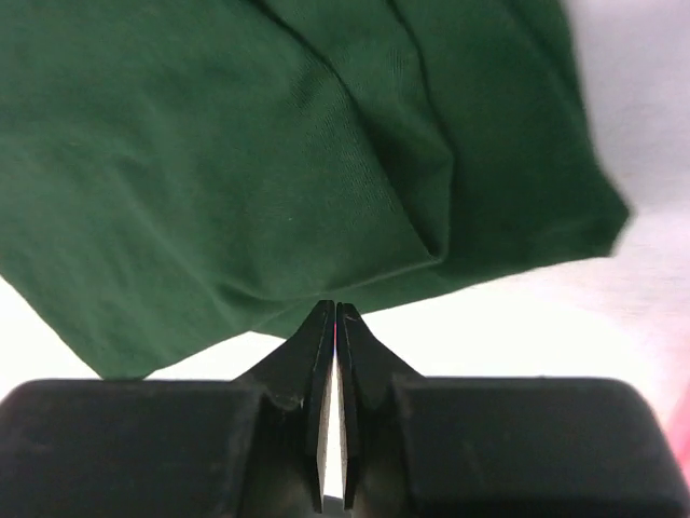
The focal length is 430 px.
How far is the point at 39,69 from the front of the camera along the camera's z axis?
0.15 metres

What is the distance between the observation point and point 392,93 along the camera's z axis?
125mm

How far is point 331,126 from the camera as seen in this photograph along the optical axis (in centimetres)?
13.5

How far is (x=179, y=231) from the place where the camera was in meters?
0.18

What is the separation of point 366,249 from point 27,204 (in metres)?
0.17

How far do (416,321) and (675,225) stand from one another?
0.10 meters

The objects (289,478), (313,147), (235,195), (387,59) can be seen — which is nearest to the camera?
(289,478)

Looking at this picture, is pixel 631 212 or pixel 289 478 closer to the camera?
pixel 289 478

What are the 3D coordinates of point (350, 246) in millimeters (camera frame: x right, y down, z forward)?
(3, -4, 154)

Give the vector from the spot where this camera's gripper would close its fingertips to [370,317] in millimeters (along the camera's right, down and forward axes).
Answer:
(16, 10, 55)

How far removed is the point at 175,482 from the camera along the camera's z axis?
0.03m

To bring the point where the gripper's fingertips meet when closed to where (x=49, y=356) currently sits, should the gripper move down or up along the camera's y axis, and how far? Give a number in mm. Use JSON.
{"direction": "down", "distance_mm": 61}

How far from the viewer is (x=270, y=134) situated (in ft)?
0.47

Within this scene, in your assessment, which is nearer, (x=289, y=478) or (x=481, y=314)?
(x=289, y=478)

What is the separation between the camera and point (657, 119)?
11.7cm

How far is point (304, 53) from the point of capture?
125 mm

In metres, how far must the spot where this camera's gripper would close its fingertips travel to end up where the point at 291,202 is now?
0.04

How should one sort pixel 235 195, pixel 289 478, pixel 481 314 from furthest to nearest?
pixel 481 314 > pixel 235 195 > pixel 289 478

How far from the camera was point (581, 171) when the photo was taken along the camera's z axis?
0.13 meters

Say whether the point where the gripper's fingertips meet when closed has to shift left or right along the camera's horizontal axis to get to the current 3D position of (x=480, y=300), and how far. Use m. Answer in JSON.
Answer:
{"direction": "right", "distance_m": 0.061}

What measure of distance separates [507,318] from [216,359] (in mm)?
171

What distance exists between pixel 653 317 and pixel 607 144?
0.257ft

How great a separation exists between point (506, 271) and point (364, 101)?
7.8 cm

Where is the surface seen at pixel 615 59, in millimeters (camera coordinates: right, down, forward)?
(72, -52, 111)

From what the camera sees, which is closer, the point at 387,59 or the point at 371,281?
the point at 387,59

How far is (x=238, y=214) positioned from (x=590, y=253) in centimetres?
12.7

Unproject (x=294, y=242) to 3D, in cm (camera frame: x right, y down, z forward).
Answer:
(-1.8, -0.6, 16.2)
